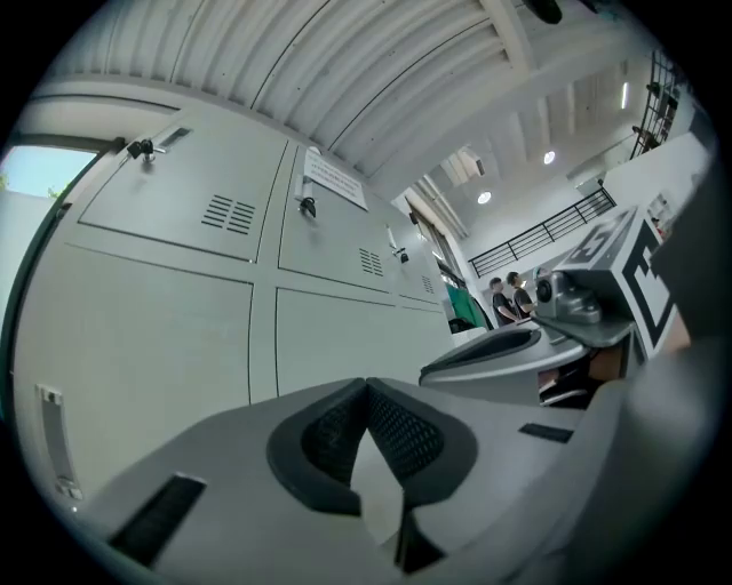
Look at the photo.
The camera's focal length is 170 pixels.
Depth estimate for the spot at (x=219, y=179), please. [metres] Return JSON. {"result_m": 0.199}
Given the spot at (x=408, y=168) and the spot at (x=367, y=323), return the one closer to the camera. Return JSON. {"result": "spot at (x=367, y=323)"}
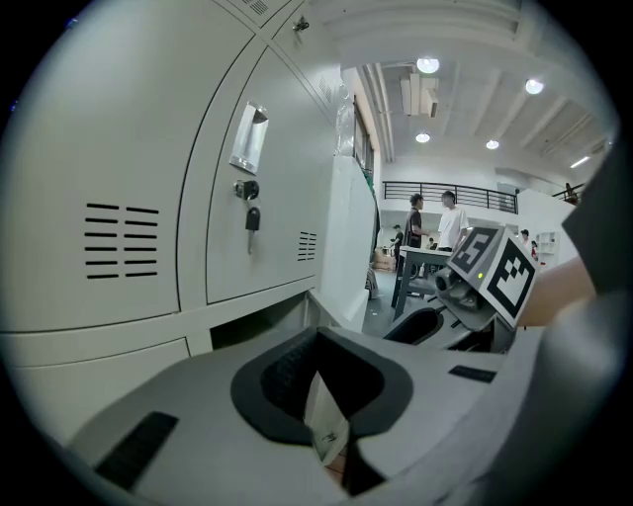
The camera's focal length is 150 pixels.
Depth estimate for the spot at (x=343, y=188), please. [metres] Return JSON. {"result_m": 0.375}
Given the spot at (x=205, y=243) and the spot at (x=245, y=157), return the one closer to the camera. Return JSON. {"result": "spot at (x=205, y=243)"}
